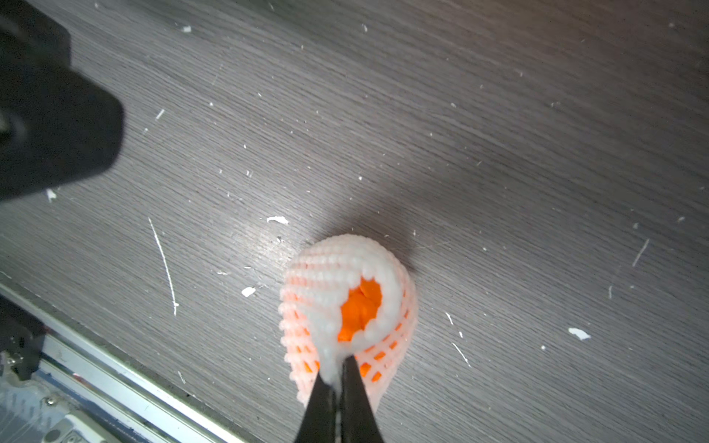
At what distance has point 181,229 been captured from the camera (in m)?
0.193

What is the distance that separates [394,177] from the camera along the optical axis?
0.519 ft

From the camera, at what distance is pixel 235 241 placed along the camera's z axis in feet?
0.612

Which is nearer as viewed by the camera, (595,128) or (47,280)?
(595,128)

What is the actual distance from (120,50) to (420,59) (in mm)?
206

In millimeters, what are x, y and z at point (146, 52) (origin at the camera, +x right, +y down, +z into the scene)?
(-136, -111, 173)

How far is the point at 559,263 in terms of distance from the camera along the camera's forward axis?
0.150 meters

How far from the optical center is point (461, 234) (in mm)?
158

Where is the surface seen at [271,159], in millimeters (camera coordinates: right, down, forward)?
(-48, -41, 170)

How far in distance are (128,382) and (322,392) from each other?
26.8 centimetres

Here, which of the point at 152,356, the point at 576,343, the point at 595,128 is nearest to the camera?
the point at 595,128

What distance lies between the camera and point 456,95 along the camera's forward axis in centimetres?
14.4

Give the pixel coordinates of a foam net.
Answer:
(325, 268)

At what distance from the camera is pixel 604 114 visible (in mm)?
134

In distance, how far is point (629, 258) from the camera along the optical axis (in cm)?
14.4

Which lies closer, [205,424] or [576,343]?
[576,343]

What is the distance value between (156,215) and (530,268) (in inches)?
10.53

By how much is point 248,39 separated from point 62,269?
0.824ft
